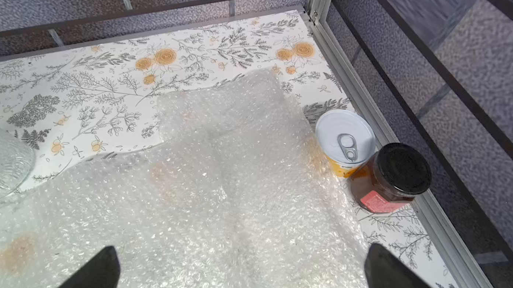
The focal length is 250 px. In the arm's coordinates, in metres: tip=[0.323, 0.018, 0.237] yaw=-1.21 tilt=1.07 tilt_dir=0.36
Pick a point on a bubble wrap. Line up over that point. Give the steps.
Bubble wrap: pixel (219, 211)
Where the gripper would land: (239, 285)
Gap right in the picture ≈ -0.025 m
Gap up in the picture ≈ 0.072 m
Picture right, in the arm's axes = (cos(yaw), sin(yaw)) = (cos(-1.21), sin(-1.21)) = (0.353, -0.936)
Picture up, in the arm's axes = (-sin(yaw), cos(yaw)) = (0.936, 0.353)
Move = gap right * picture right + gap up * picture up = -0.025 * (0.353, -0.936) + 0.072 * (0.936, 0.353) = (0.059, 0.049) m
Goal = tip + move = (0.323, 0.018) + (0.059, 0.049) = (0.382, 0.067) m
Distance to move = sqrt(0.059^2 + 0.049^2) = 0.077 m
Lined up before moving (within 0.02 m)? 0.077 >= 0.02, so no
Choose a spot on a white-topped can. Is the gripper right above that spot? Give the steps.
White-topped can: pixel (343, 131)
Where the gripper would land: (239, 285)
Gap right in the picture ≈ 0.133 m
Gap up in the picture ≈ 0.158 m
Picture right, in the arm's axes = (cos(yaw), sin(yaw)) = (cos(-1.21), sin(-1.21)) = (0.353, -0.936)
Picture up, in the arm's axes = (-sin(yaw), cos(yaw)) = (0.936, 0.353)
Move = gap right * picture right + gap up * picture up = 0.133 * (0.353, -0.936) + 0.158 * (0.936, 0.353) = (0.195, -0.069) m
Goal = tip + move = (0.323, 0.018) + (0.195, -0.069) = (0.518, -0.051) m
Distance to move = sqrt(0.195^2 + (-0.069)^2) = 0.207 m
Lined up (within 0.02 m)? 0.207 >= 0.02, so no
